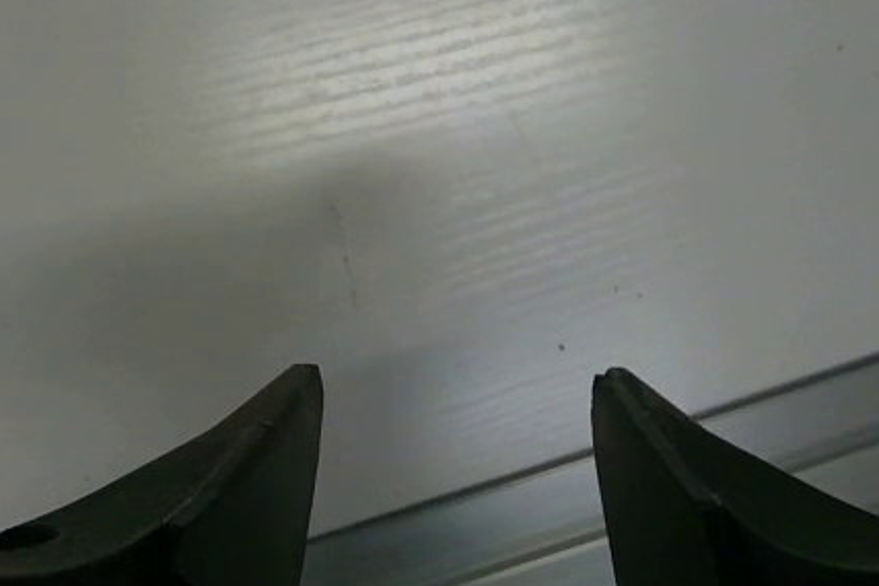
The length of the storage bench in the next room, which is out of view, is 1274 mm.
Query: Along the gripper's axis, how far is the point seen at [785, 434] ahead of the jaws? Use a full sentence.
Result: Looking down the gripper's axis, the fingertips are behind the point seen at [785, 434] by 1.9 in.
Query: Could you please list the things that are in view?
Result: Two dark gripper fingers, a pale surface with small specks and marks, and a slanted edge with parallel strips are in view.
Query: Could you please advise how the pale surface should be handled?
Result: Touch it gently and avoid dragging the gripper tips across it, so it doesn't get scratched.
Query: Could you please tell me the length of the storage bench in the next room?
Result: 1274 mm
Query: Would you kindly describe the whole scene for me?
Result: Two dark gripper fingers reach in from the bottom corners over a pale, greyish-white surface with a few small specks and a faint dark mark. Soft light reflects off the surface in rippled streaks, and a shadow falls across the left side. A slanted edge with long parallel strips runs along the lower right.
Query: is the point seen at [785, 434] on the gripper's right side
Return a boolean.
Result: true
